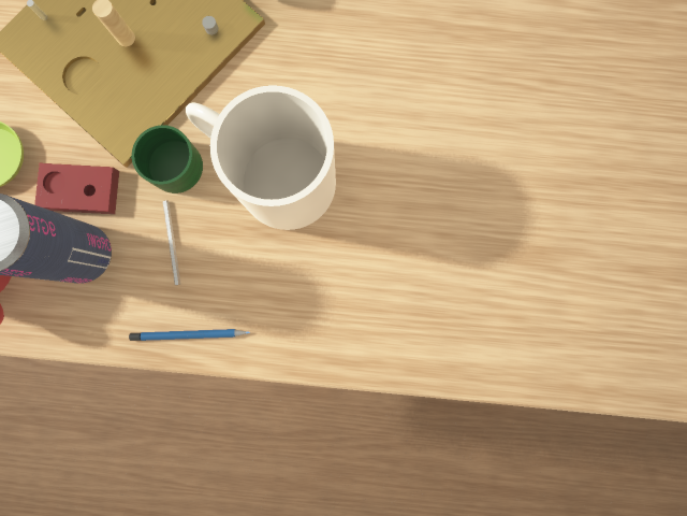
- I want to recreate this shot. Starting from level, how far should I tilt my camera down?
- 84°
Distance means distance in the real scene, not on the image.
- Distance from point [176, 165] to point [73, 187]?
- 0.090m
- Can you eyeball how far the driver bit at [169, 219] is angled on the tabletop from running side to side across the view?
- 80°
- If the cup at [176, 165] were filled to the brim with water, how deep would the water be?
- 0.033m
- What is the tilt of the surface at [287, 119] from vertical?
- 0°
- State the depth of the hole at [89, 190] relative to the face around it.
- 0.010m
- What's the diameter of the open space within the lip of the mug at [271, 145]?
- 0.077m
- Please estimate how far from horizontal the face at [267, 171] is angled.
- 0°
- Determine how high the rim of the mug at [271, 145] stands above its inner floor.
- 0.103m
